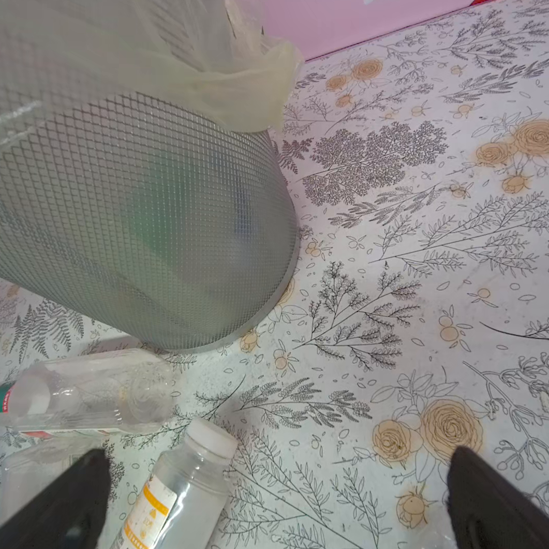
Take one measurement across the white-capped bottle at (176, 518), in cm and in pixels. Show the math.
Actual size ≈ 5.6 cm
Opposite edges: (138, 497), (210, 536)
Size in pixels = sqrt((210 - 138)^2 + (536 - 497)^2) = 82 px
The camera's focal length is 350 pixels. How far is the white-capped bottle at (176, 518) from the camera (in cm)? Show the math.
Distance from the camera = focal length * actual size / size in pixels = 350 * 5.6 / 82 = 23.9 cm
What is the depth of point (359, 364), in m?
0.29
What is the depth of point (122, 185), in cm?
17.4
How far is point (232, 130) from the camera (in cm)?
21.0
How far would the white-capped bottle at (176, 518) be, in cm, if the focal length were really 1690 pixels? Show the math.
Distance from the camera = focal length * actual size / size in pixels = 1690 * 5.6 / 82 = 115.4 cm
